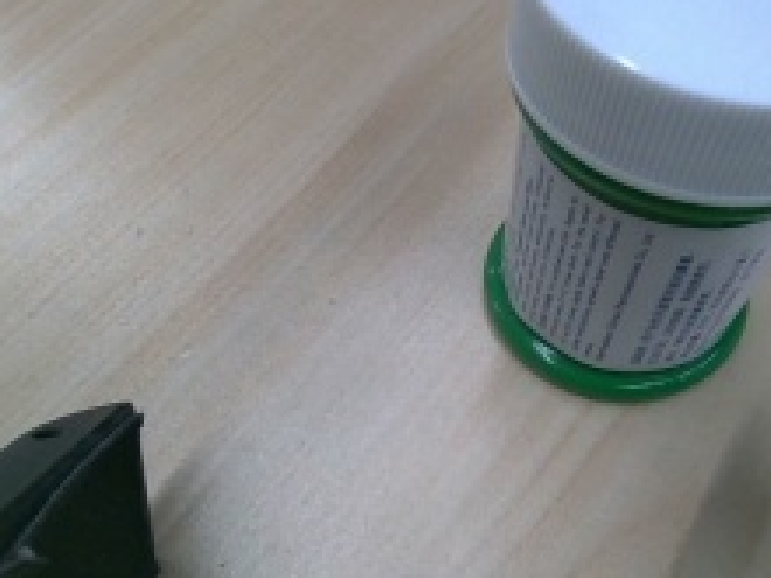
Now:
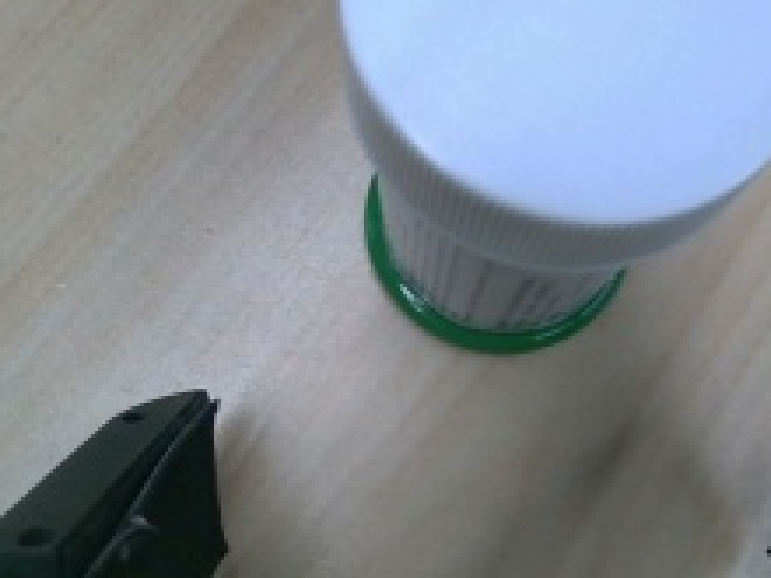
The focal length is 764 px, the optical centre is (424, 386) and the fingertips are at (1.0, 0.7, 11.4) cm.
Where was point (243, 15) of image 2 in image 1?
[367, 129]
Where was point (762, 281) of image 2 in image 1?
out of view
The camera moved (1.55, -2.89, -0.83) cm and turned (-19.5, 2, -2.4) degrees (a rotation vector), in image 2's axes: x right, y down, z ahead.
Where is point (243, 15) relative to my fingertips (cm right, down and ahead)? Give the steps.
In image 1: (367, 129)
Lens distortion: small
Corrected for the turn = (367, 129) rotated by (19.5, -2, 2.4) degrees = (345, -218)
Disparity in y = -218 − 15 = -233 px
Pixels from centre = -218 − 386 = -604 px
Depth = (focal length × move down − pixels from centre × move ahead) / disparity = (764 × (-2.89) − (-604) × (-0.83)) / (-233) = (-2207.96 − 501.32) / (-233) = -2709.28 / (-233) = 11.6 cm
Right of the camera = (x − centre x) × depth / focal length = (243 − 424) × 11.6 / 764 = -2.7 cm
Down from the camera = (y − centre y) × depth / focal length = (15 − 386) × 11.6 / 764 = -5.6 cm
Offset = (right, down, depth) − fingertips = (-2.7, -5.6, 11.6) − (1.0, 0.7, 11.4) = (-3.7, -6.3, 0.2) cm
Between the fingers? no
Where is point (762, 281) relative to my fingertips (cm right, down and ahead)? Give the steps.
In image 1: out of view, so can't triangulate
Depth ≈ 11.9 cm
Right of the camera = (x − centre x) × depth / focal length = (762 − 424) × 11.9 / 764 = 5.3 cm
Down from the camera = (y − centre y) × depth / focal length = (281 − 386) × 11.9 / 764 = -1.6 cm
Offset = (right, down, depth) − fingertips = (5.3, -1.6, 11.9) − (1.0, 0.7, 11.4) = (4.3, -2.3, 0.5) cm
Between the fingers? no
